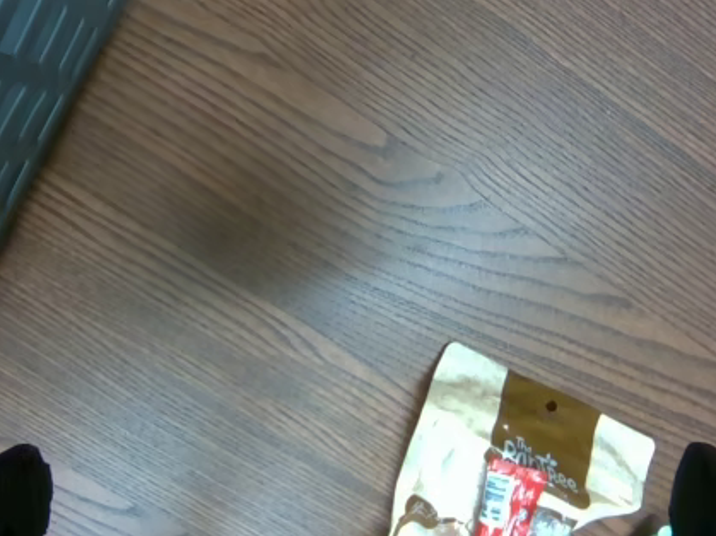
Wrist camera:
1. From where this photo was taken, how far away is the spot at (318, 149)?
12.8 inches
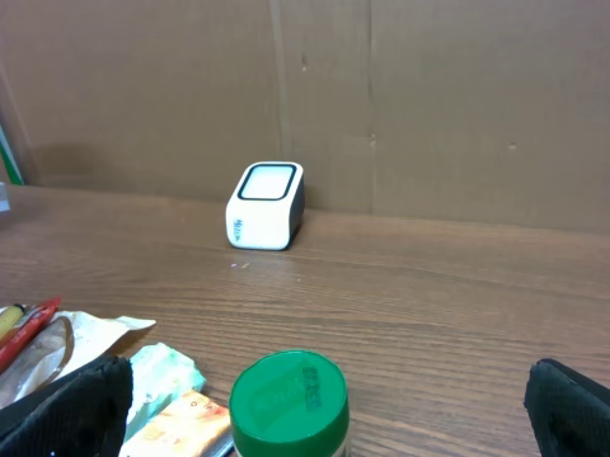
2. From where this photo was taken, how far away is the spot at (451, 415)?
11.7 inches
